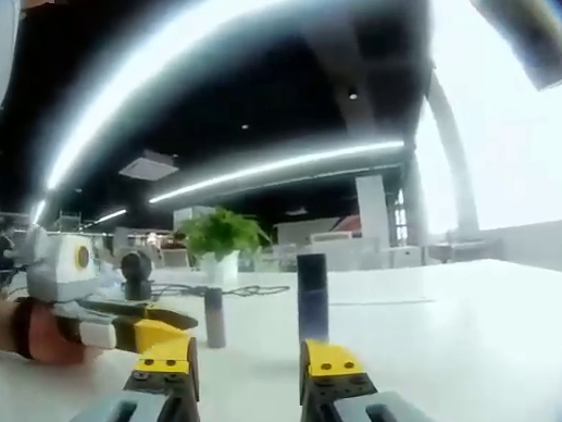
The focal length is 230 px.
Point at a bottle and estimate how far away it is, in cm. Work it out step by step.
Pixel: (311, 296)
Edge pixels: (298, 298), (328, 297)
Apparent size = sqrt((328 - 298)**2 + (298 - 297)**2) = 30 px
Real size ~ 2.9 cm
Distance from the camera = focal length * real size / apparent size = 230 * 2.9 / 30 = 22.2 cm
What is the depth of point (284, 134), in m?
3.30
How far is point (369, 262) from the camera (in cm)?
127.4
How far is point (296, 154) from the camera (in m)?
3.84
